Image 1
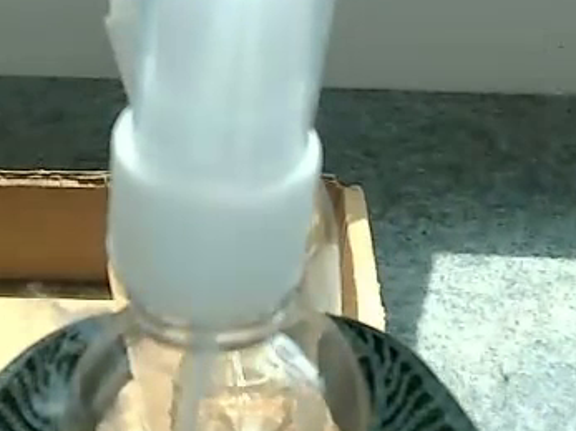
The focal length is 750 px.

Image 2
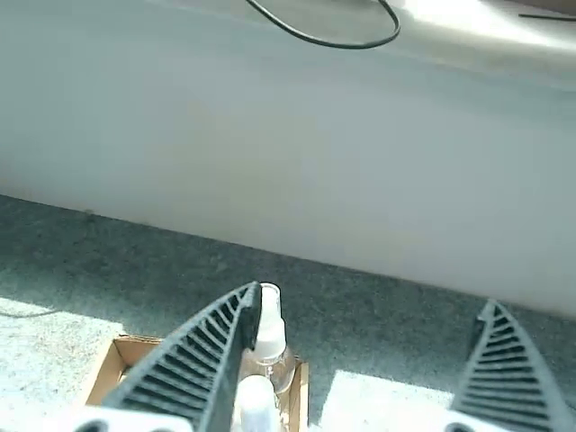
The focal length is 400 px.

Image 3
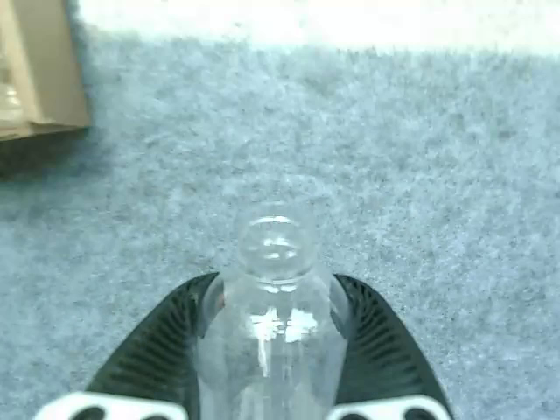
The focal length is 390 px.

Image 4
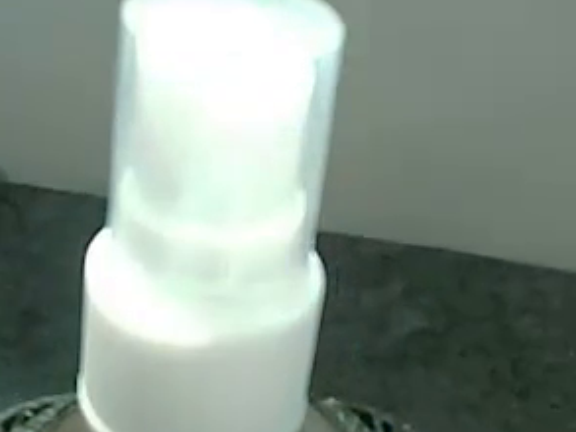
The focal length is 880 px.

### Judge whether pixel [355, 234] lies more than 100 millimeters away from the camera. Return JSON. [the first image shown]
{"answer": true}

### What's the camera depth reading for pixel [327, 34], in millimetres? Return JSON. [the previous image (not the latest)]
{"answer_mm": 155}

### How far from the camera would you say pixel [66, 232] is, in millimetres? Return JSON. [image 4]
{"answer_mm": 306}

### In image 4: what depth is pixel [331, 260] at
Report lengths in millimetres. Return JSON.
{"answer_mm": 294}

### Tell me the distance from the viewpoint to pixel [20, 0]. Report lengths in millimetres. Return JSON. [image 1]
{"answer_mm": 334}

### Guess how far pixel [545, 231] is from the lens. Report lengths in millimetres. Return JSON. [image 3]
{"answer_mm": 180}

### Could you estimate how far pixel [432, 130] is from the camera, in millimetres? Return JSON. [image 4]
{"answer_mm": 267}

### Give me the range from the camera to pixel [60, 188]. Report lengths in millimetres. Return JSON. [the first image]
{"answer_mm": 225}

